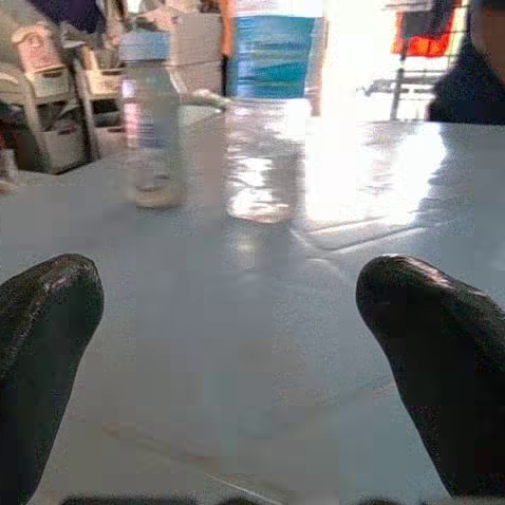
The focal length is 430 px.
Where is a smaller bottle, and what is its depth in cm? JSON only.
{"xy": [151, 97], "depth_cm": 33.3}
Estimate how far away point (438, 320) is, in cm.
7.4
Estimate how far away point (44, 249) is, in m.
0.31
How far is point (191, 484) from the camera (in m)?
0.14
